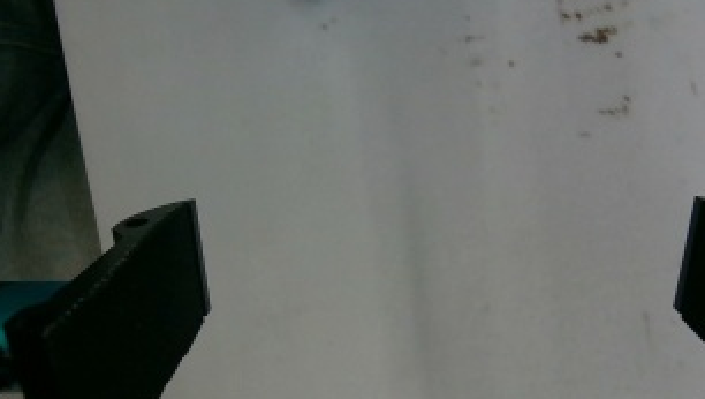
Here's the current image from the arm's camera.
closer to viewer pixel 21,243 vs pixel 431,63:
Pixel 431,63.
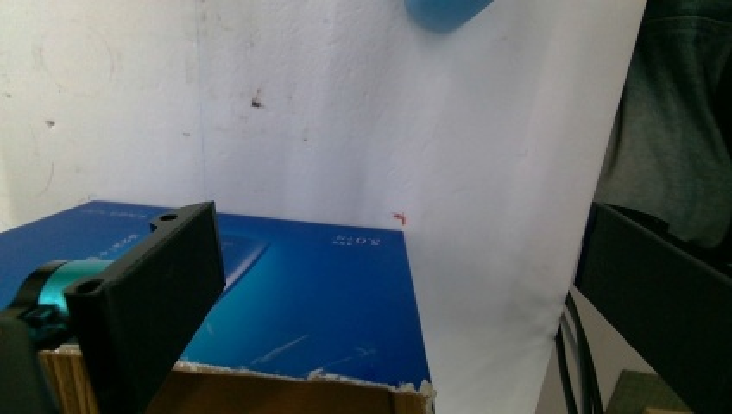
closer to viewer pixel 296,73 vs pixel 206,252:
Pixel 206,252.
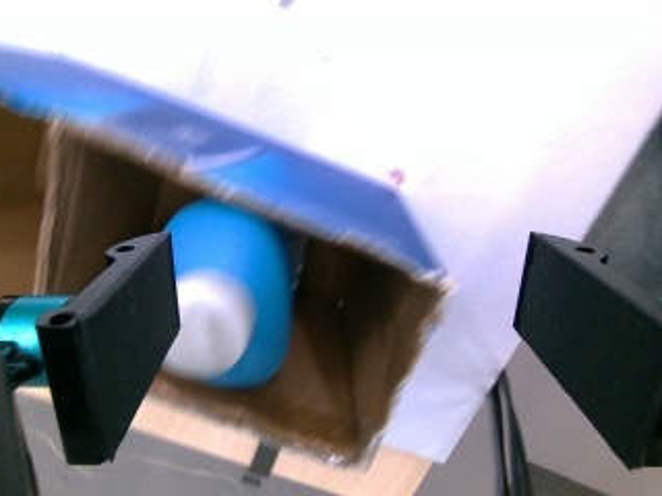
closer to viewer pixel 406,439 vs pixel 203,224:
Pixel 203,224.
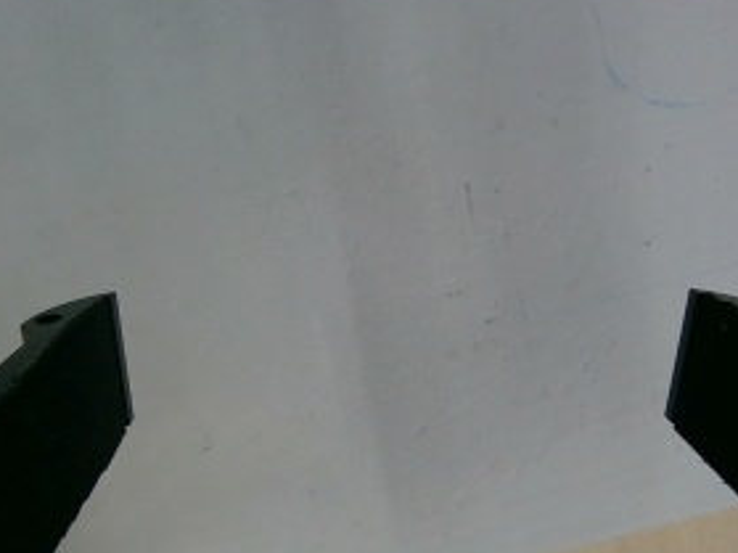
closer to viewer pixel 604,231 vs pixel 3,6:
Pixel 3,6.
